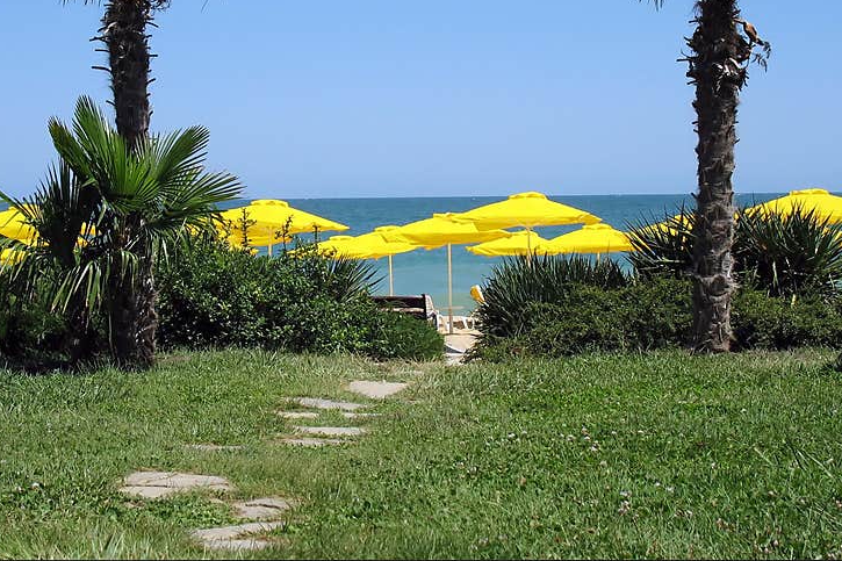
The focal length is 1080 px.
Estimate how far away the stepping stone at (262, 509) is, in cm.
556.6
